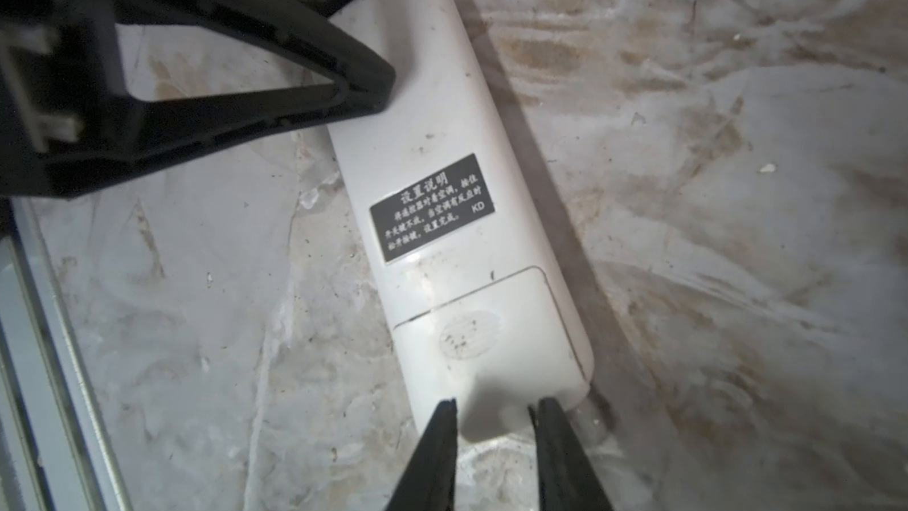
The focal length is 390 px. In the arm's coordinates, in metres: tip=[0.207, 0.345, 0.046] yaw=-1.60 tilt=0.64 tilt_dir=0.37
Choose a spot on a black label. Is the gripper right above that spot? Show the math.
Black label: at (432, 209)
Where the gripper would land: (499, 409)
Gap right in the image ≈ -0.019 m
Gap up in the image ≈ 0.049 m
Image right, in the arm's axes = (cos(yaw), sin(yaw)) = (cos(-1.60), sin(-1.60)) = (-0.029, -1.000)
Image up, in the arm's axes = (-sin(yaw), cos(yaw)) = (1.000, -0.029)
Move = gap right · image right + gap up · image up = -0.019 · (-0.029, -1.000) + 0.049 · (1.000, -0.029) = (0.050, 0.018) m
Target = tip + move = (0.207, 0.345) + (0.050, 0.018) = (0.257, 0.363) m
Length of the move = √(0.050² + 0.018²) = 0.053 m
Lined up (within 0.02 m)? 0.053 ≥ 0.02, so no
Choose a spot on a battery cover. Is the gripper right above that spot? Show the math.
Battery cover: at (492, 336)
Where the gripper would land: (499, 409)
Gap right in the image ≈ -0.001 m
Gap up in the image ≈ 0.017 m
Image right, in the arm's axes = (cos(yaw), sin(yaw)) = (cos(-1.60), sin(-1.60)) = (-0.029, -1.000)
Image up, in the arm's axes = (-sin(yaw), cos(yaw)) = (1.000, -0.029)
Move = gap right · image right + gap up · image up = -0.001 · (-0.029, -1.000) + 0.017 · (1.000, -0.029) = (0.017, 0.001) m
Target = tip + move = (0.207, 0.345) + (0.017, 0.001) = (0.224, 0.346) m
Length of the move = √(0.017² + 0.001²) = 0.017 m
Lined up (within 0.02 m)? 0.017 < 0.02, so yes
